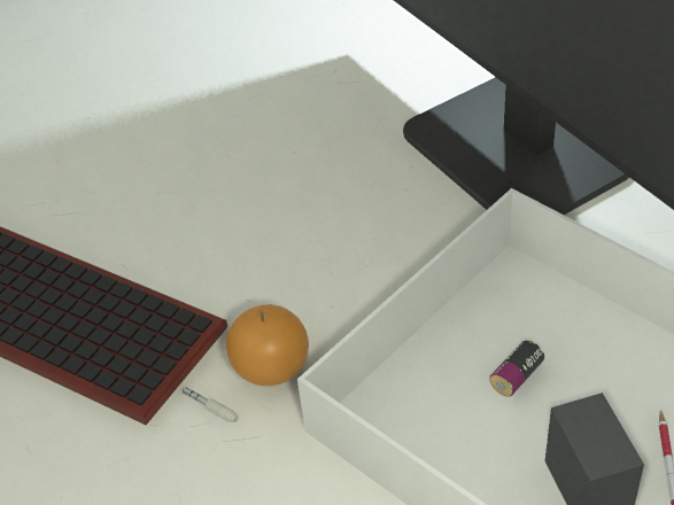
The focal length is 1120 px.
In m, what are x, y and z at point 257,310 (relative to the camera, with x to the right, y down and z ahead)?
(-0.071, 0.052, 0.999)

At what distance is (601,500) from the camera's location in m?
0.86

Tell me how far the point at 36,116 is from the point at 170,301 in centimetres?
37.2

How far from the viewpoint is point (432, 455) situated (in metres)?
0.95

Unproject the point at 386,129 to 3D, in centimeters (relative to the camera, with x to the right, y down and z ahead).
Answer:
(5.6, -14.0, 126.9)

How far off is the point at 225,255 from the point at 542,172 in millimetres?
346

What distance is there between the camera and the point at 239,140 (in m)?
1.27

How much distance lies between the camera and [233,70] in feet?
4.48

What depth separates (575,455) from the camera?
854mm

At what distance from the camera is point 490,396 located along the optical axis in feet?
3.26

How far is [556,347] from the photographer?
40.43 inches

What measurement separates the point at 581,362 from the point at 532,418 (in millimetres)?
80

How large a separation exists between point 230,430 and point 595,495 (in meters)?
0.33

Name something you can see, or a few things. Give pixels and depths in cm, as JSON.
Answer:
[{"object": "plug", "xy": [212, 405], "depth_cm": 99.9}, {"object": "keyboard", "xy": [53, 311], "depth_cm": 108.4}, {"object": "battery", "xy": [517, 367], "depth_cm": 98.2}, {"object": "monitor", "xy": [580, 57], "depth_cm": 104.7}]

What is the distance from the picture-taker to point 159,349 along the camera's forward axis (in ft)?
3.41
